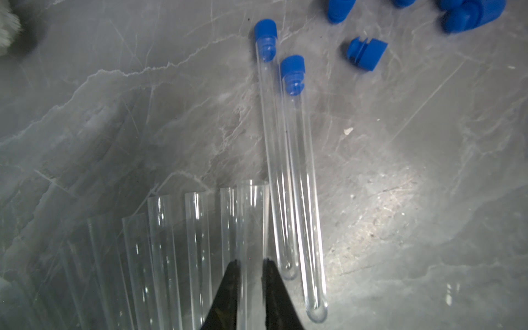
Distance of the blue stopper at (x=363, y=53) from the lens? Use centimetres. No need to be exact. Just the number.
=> 11
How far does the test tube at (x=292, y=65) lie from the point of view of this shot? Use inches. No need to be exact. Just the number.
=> 5
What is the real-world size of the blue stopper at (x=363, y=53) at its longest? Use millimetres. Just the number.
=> 20
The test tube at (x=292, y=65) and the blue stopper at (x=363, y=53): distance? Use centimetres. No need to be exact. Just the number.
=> 4
